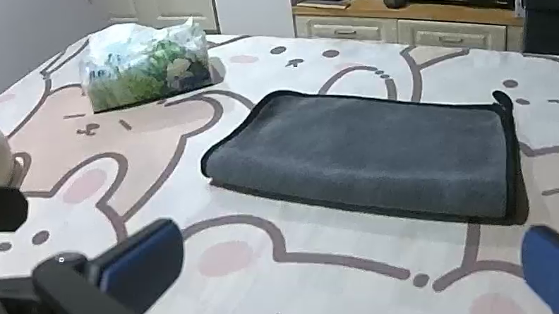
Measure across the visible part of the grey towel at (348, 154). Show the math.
True size ≈ 30.7 cm
Endpoints: (206, 153), (517, 156)
Size in pixels = √((517 - 206)² + (156 - 153)²) = 311 px
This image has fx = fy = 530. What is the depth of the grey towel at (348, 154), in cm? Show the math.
Depth = focal length × true size / size in pixels = 530 × 30.7 / 311 = 52.3 cm
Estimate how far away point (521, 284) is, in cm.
37.9
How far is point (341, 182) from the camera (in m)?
0.474
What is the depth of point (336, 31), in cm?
244.7
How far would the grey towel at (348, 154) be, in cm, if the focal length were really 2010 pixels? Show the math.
Depth = focal length × true size / size in pixels = 2010 × 30.7 / 311 = 198.4 cm
